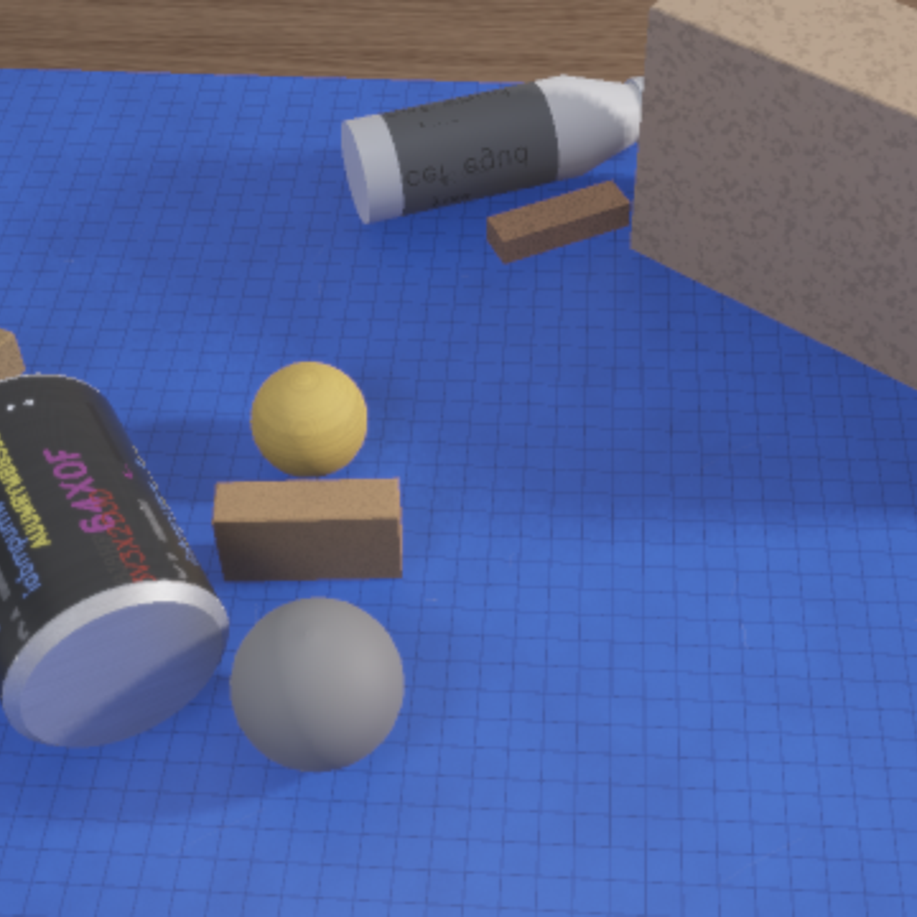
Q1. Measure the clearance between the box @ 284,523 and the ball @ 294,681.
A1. 0.03 metres

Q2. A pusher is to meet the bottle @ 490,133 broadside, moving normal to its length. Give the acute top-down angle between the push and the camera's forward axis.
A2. 18 deg

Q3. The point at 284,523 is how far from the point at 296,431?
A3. 0.04 metres

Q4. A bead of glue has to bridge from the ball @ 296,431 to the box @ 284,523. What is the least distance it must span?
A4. 0.02 metres

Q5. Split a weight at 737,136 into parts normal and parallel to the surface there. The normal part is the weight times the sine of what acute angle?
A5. 0 deg

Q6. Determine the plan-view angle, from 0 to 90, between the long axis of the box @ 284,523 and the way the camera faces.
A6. 90 deg

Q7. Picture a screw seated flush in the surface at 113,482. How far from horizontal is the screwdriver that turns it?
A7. 55 deg

